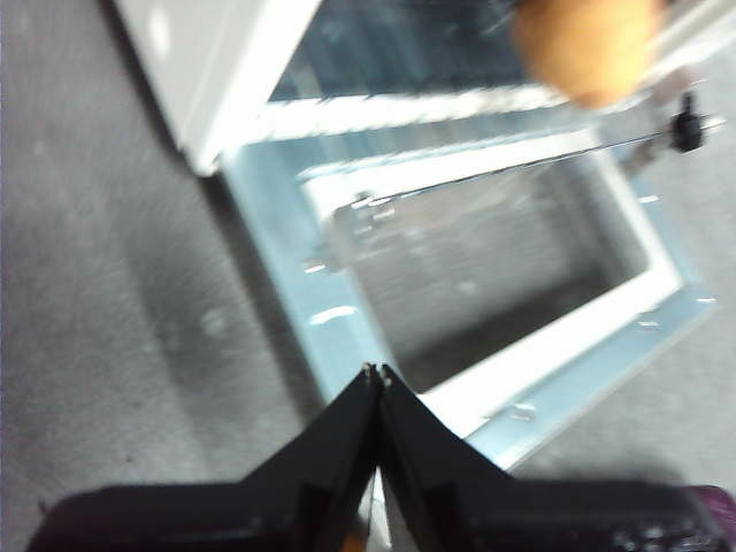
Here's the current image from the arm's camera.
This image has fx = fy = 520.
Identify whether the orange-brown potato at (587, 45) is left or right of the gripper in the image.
Right, as far as I can tell.
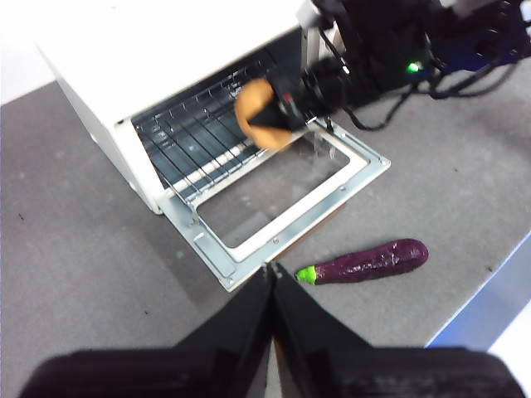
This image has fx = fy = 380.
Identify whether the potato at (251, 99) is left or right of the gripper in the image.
Left, as far as I can tell.
